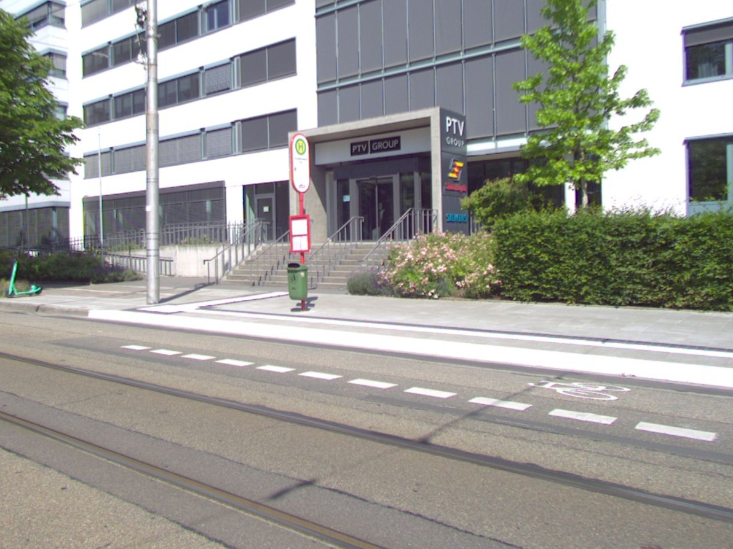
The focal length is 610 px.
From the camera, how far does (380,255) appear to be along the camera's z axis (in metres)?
17.2

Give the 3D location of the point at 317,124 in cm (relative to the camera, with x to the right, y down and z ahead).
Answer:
(-212, -627, 2595)

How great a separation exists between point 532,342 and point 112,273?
18965mm

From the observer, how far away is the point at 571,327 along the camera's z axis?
9.87 meters

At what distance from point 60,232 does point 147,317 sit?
91.3 feet

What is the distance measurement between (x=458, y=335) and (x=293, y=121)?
1962 cm

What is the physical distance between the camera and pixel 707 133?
18.5m

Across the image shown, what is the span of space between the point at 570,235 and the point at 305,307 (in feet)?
18.3

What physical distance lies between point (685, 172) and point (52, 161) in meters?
19.6

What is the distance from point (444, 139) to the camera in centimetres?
2051

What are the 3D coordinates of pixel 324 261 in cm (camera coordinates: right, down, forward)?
(-136, -42, 1970)

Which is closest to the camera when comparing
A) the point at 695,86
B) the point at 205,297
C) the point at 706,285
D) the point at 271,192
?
the point at 706,285

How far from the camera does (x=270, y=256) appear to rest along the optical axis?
1944cm

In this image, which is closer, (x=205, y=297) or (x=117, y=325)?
(x=117, y=325)

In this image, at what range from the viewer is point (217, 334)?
10.9 metres

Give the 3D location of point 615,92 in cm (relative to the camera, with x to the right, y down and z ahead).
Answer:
(522, -377, 1355)

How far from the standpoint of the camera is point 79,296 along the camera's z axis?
61.5ft

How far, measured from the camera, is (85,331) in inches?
432

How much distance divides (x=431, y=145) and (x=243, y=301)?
8.53m

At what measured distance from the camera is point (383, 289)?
1514 cm

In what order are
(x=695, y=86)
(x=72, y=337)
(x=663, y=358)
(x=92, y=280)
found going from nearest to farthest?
(x=663, y=358) < (x=72, y=337) < (x=695, y=86) < (x=92, y=280)

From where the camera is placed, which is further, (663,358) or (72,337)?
(72,337)

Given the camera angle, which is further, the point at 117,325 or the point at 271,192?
the point at 271,192
